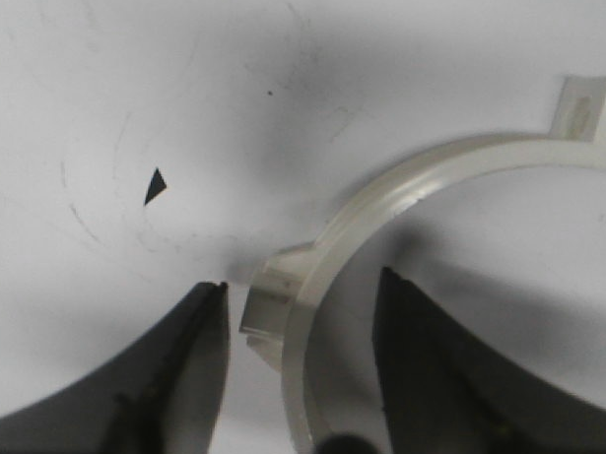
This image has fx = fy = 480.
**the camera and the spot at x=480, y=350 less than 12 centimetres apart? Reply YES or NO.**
YES

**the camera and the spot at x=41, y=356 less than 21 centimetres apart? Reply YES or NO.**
YES

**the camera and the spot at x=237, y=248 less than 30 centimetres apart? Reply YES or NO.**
YES

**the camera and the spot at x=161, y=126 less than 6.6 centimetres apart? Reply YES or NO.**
NO

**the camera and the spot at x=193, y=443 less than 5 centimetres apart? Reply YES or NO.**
NO

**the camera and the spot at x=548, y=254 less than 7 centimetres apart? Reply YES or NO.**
NO

